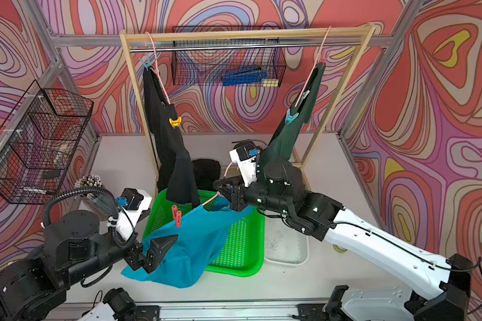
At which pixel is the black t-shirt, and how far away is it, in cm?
(179, 177), 68.1 cm
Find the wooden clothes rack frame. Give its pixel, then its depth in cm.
(126, 37), 60.6 cm
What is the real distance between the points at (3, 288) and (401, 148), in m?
1.113
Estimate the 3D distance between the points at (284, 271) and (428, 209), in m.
0.473
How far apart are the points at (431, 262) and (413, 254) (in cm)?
2.5
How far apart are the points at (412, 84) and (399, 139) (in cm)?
18.3
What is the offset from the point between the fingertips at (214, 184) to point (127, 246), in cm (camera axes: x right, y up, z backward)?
-16.2, -9.2, 20.4
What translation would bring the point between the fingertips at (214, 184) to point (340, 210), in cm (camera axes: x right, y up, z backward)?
24.0, -3.3, 17.3
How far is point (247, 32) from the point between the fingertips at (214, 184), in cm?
38.4
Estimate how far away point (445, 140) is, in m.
0.727
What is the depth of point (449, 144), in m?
0.716
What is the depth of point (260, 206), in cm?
58.4
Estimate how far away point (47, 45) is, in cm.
89.7
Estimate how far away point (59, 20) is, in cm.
86.6
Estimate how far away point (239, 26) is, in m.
0.907
